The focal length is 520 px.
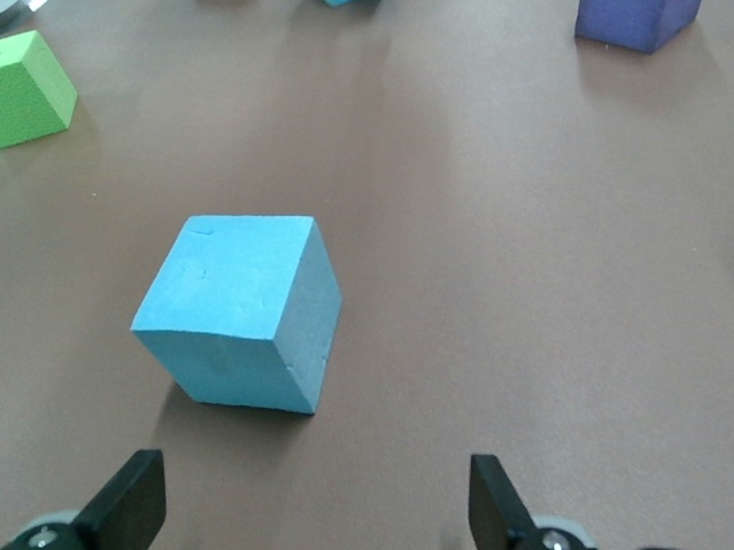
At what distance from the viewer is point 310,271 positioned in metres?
0.213

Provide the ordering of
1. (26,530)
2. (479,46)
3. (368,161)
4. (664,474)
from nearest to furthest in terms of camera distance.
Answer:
(26,530)
(664,474)
(368,161)
(479,46)

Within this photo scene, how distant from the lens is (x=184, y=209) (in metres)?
0.332

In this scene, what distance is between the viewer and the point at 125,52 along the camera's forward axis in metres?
0.512

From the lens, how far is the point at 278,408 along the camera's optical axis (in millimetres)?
225

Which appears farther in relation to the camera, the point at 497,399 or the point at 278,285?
the point at 497,399

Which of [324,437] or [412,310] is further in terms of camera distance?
[412,310]

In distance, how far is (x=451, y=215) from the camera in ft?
0.949

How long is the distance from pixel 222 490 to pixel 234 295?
8.1 cm

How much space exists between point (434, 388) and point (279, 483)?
7.4 centimetres

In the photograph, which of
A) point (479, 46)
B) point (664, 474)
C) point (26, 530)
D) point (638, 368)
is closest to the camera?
point (26, 530)

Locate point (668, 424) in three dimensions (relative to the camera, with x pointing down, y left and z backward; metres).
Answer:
(0.057, -0.115, -0.198)

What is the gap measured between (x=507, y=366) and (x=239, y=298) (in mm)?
117

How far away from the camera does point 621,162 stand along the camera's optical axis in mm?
295

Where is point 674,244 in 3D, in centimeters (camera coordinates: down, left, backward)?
(-1.5, -14.9, -25.3)

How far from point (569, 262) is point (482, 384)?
0.081 metres

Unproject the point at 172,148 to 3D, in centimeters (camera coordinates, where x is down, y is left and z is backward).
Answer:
(-9.4, 14.5, -38.2)

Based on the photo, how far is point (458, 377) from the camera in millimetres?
225

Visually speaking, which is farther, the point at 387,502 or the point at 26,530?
the point at 387,502

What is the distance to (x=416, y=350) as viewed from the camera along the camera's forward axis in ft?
0.776

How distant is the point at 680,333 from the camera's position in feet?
0.728

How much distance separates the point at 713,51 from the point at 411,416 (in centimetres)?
32.9

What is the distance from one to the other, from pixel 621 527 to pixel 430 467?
6.8 centimetres
